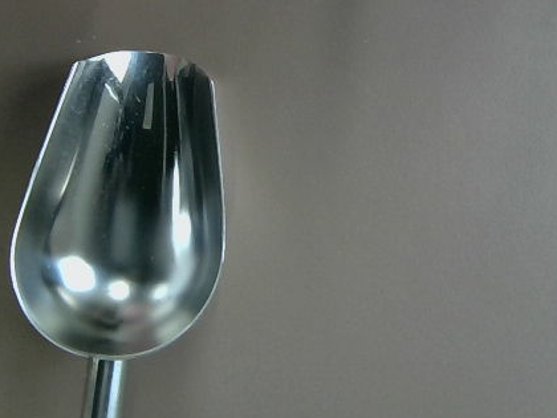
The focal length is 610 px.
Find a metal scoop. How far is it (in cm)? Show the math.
Pixel: (117, 250)
Edges: (19, 219), (218, 276)
Size in pixels = sqrt((218 - 19)^2 + (276 - 219)^2) = 207 px
Physical size ≈ 9.7 cm
Distance from the camera = focal length * physical size / size in pixels = 610 * 9.7 / 207 = 28.6 cm
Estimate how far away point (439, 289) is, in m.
0.33
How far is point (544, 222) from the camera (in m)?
0.33
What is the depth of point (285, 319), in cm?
32.9
